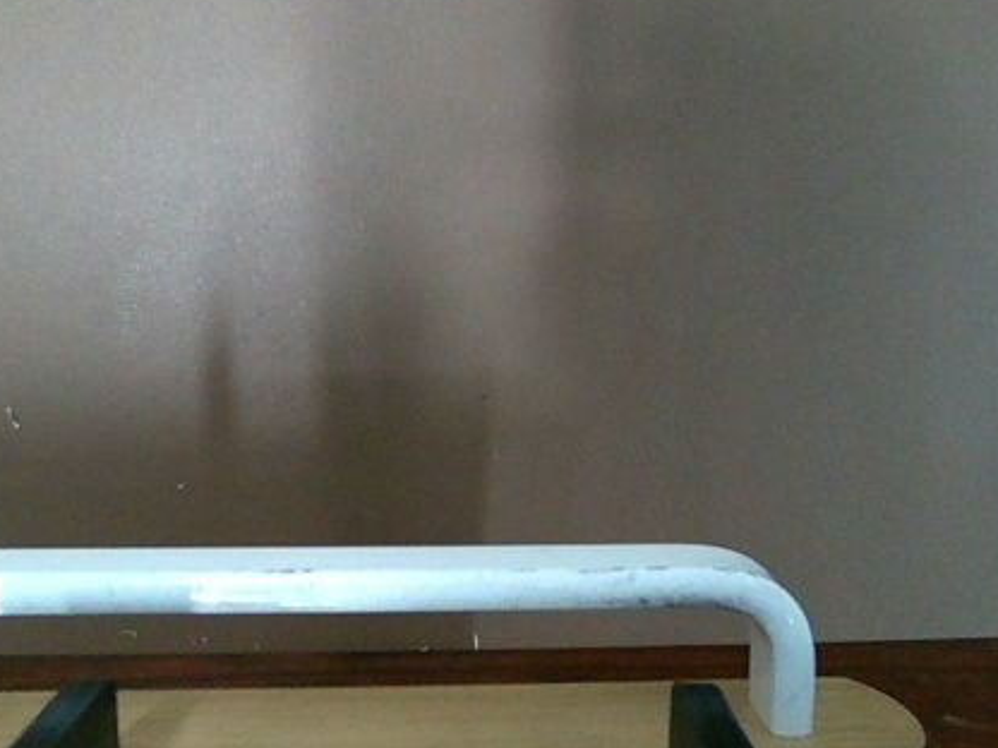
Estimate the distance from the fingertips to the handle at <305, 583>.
~1.1 inches

